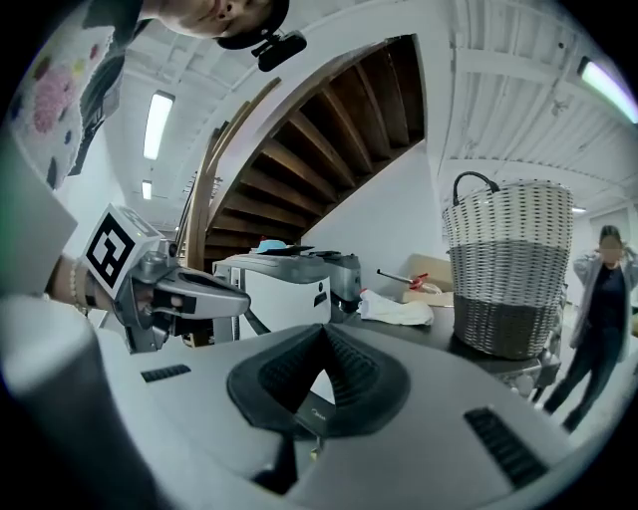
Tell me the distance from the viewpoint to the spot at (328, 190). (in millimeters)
~1675 mm

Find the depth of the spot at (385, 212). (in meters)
~1.69 m

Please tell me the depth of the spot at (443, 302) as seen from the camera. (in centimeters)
~67 cm

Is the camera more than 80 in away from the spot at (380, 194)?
Nope

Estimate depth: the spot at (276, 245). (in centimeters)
~90 cm

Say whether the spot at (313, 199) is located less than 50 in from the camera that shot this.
Nope

